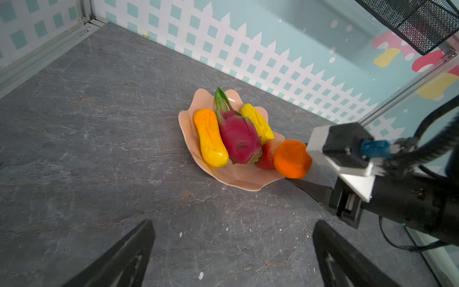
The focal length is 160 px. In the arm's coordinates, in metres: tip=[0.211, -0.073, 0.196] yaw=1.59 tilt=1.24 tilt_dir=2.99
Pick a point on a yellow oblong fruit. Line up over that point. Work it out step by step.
Yellow oblong fruit: pixel (214, 151)
Where the gripper would land: (171, 268)
Gap right in the image ≈ 0.029 m
Gap up in the image ≈ 0.154 m
Image right, in the arm's axes = (cos(yaw), sin(yaw)) = (cos(1.59), sin(1.59)) = (-0.019, 1.000)
Image up, in the arm's axes = (-sin(yaw), cos(yaw)) = (-1.000, -0.019)
Move = gap right × image right + gap up × image up = 0.029 × (-0.019, 1.000) + 0.154 × (-1.000, -0.019) = (-0.155, 0.026) m
New position = tip + move = (0.211, -0.073) + (-0.155, 0.026) = (0.056, -0.047) m
Distance to move = √((-0.155)² + 0.026²) = 0.157 m
Lined up before moving (within 0.02 m)? 0.157 ≥ 0.02, so no
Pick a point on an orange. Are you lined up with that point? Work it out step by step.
Orange: pixel (292, 158)
Where the gripper would land: (171, 268)
Gap right in the image ≈ 0.128 m
Gap up in the image ≈ 0.118 m
Image right, in the arm's axes = (cos(yaw), sin(yaw)) = (cos(1.59), sin(1.59)) = (-0.019, 1.000)
Image up, in the arm's axes = (-sin(yaw), cos(yaw)) = (-1.000, -0.019)
Move = gap right × image right + gap up × image up = 0.128 × (-0.019, 1.000) + 0.118 × (-1.000, -0.019) = (-0.120, 0.126) m
New position = tip + move = (0.211, -0.073) + (-0.120, 0.126) = (0.091, 0.053) m
Distance to move = √((-0.120)² + 0.126²) = 0.174 m
Lined up (within 0.02 m)? 0.174 ≥ 0.02, so no
